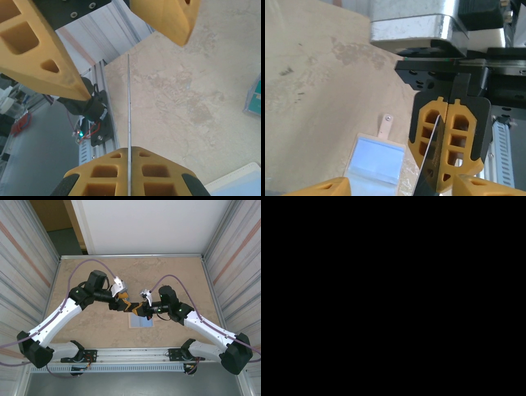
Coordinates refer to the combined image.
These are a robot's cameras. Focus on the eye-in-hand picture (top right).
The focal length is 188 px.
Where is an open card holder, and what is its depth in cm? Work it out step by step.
Location: (375, 169)
Edges: (347, 165), (399, 174)
Apparent size = √((399 - 347)² + (174 - 165)²) = 53 px
Actual size ≈ 9.9 cm
Distance = focal length · actual size / apparent size = 188 · 9.9 / 53 = 35.1 cm
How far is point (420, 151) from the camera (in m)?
0.138
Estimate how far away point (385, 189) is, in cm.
34.1
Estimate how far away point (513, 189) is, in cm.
7.1
